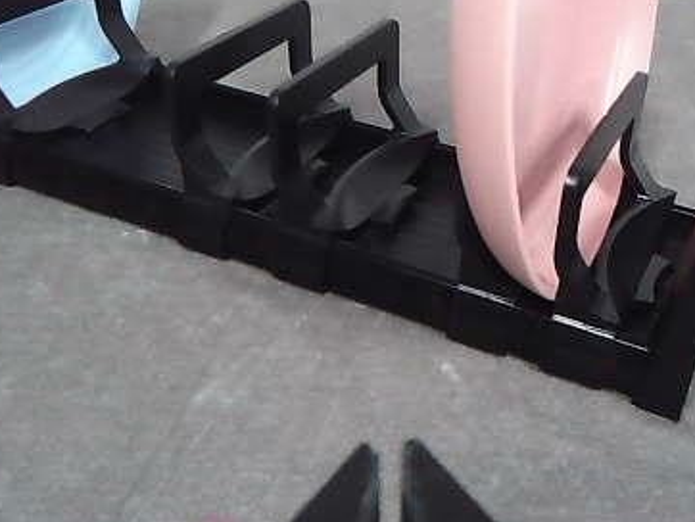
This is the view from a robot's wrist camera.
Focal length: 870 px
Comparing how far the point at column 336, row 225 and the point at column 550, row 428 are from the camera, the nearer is the point at column 550, row 428.
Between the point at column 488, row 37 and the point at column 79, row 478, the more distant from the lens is the point at column 79, row 478.
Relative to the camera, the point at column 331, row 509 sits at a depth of ten centimetres.
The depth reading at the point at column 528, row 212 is thirty centimetres.
